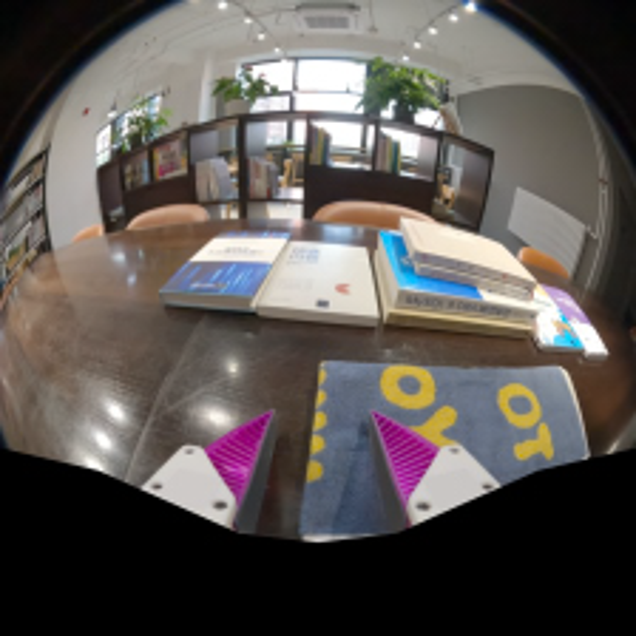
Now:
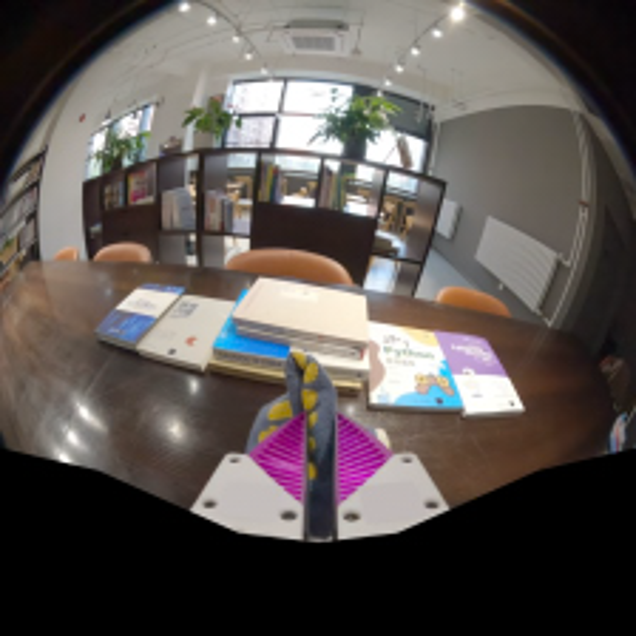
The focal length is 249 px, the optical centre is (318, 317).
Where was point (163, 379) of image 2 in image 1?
[318, 344]
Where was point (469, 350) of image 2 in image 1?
[567, 302]
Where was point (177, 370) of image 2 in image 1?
[333, 330]
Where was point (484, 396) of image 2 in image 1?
[591, 339]
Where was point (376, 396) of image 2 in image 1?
[542, 337]
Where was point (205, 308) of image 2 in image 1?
[332, 254]
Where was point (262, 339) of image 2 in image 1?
[448, 278]
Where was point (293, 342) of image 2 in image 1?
[482, 281]
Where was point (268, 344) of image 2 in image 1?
[454, 285]
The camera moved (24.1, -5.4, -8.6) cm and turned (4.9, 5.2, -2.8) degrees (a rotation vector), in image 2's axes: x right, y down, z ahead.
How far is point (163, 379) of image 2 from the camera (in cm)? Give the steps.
Match in image 1: (318, 344)
Lens distortion: too large to triangulate
Depth ≈ 35.8 cm
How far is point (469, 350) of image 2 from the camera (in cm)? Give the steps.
Match in image 1: (567, 302)
Lens distortion: too large to triangulate
Depth ≈ 52.4 cm
